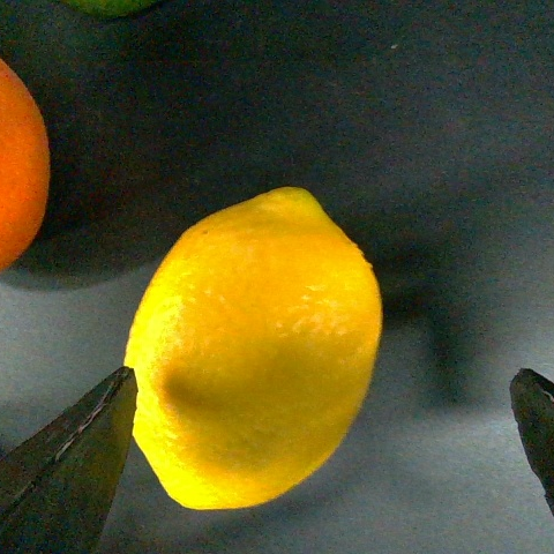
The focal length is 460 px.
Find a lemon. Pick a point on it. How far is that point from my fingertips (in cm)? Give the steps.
Where the fingertips would meet: pixel (318, 385), depth ≈ 10.0 cm
Lemon: pixel (255, 334), depth ≈ 9.8 cm
Forward = object depth - fingertip depth = 9.8 - 10.0 = -0.2 cm
Right of the fingertips ≈ -1.4 cm
Down from the fingertips ≈ -1.2 cm
Straight-line distance = √(forward² + right² + down²) = √((-0.2)² + (-1.4)² + (-1.2)²) = 1.9 cm
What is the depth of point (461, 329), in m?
0.15
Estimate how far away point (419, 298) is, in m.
0.15
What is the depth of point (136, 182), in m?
0.17
